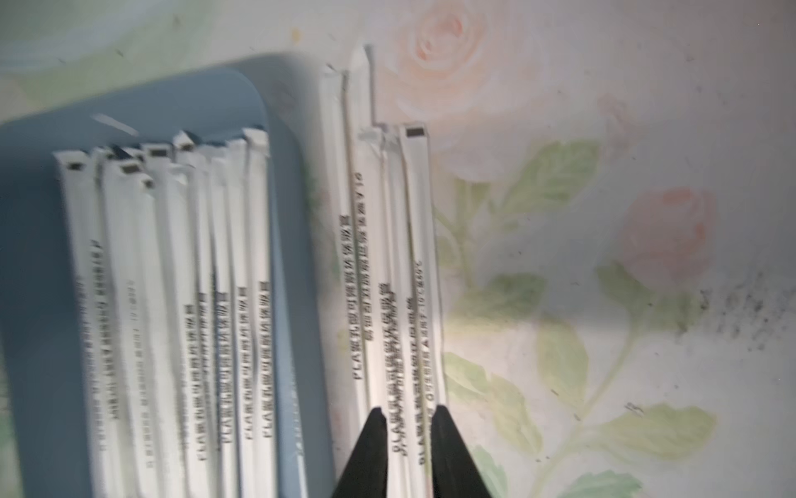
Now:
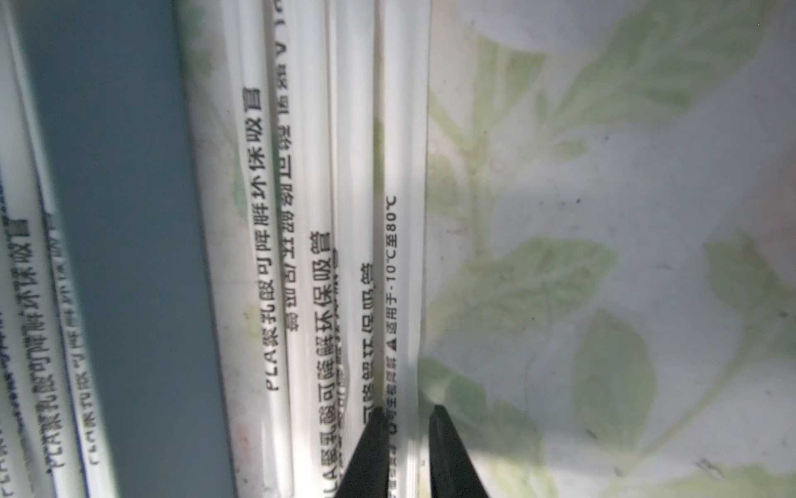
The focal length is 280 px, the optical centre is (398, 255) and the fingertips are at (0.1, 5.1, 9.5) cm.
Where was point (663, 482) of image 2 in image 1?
[608, 421]
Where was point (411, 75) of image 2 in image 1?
[423, 199]
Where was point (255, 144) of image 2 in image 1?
[346, 241]
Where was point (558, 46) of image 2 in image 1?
[495, 178]
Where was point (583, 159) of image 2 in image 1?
[518, 231]
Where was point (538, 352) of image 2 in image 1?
[512, 342]
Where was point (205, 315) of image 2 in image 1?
[317, 338]
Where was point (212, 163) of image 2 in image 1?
[320, 252]
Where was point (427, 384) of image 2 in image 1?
[448, 368]
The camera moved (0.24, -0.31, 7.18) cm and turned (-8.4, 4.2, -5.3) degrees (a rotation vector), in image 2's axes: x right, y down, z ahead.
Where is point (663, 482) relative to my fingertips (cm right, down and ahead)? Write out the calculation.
In image 1: (608, 421)
Lens distortion: small
Corrected for the turn = (608, 421) rotated by (8.4, -4.2, 5.3) degrees = (552, 379)
Parallax in x = 552 − 663 = -111 px
Pixels from centre = 552 − 398 = 154 px
Depth = (focal length × move right − pixels from centre × move ahead) ÷ parallax = (280 × 0.24 − 154 × 7.18) ÷ (-111) = (67.2 − 1105.72) ÷ (-111) = -1038.52 ÷ (-111) = 9.4 cm
Right of the camera ≈ 8.9 cm
Down from the camera ≈ 7.1 cm
Offset = (right, down, depth) − fingertips = (8.9, 7.1, 9.4) − (0.1, 5.1, 9.5) = (8.8, 2.0, -0.1) cm
Between the fingers? no
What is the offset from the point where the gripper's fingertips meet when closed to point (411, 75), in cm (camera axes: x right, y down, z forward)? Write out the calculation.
In image 1: (423, 199)
Lens distortion: small
Corrected for the turn = (423, 199) rotated by (8.4, -4.2, 5.3) degrees = (410, 157)
Parallax in y = 157 − 75 = 82 px
Pixels from centre = 157 − 255 = -98 px
Depth = (focal length × move down − pixels from centre × move ahead) ÷ parallax = (280 × (-0.31) − (-98) × 7.18) ÷ 82 = (-86.8 − (-703.64)) ÷ 82 = 616.84 ÷ 82 = 7.5 cm
Right of the camera ≈ 0.4 cm
Down from the camera ≈ -4.5 cm
Offset = (right, down, depth) − fingertips = (0.4, -4.5, 7.5) − (0.1, 5.1, 9.5) = (0.3, -9.6, -2.0) cm
Between the fingers? no
